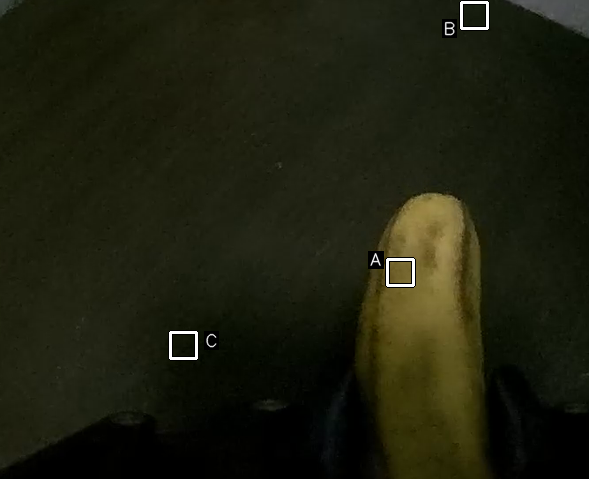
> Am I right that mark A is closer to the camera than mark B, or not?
yes
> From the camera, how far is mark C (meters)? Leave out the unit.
0.186
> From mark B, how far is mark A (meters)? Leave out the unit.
0.173
